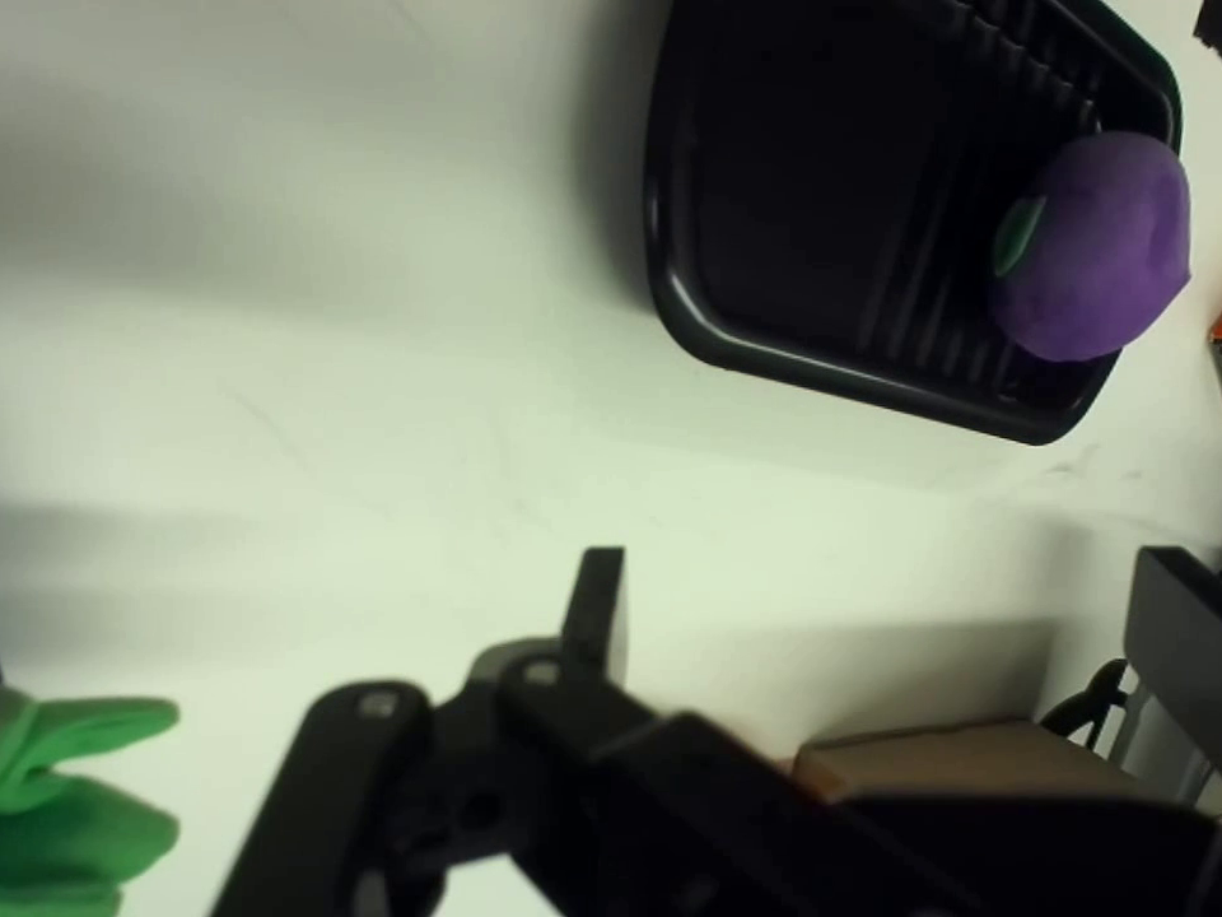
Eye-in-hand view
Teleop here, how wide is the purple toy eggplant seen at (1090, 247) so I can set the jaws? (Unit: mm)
67 millimetres
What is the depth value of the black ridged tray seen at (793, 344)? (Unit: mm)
281 millimetres
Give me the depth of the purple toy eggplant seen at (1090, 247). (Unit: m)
0.322 metres
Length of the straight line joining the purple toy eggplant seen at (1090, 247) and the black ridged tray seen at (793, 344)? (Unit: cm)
12.0 centimetres
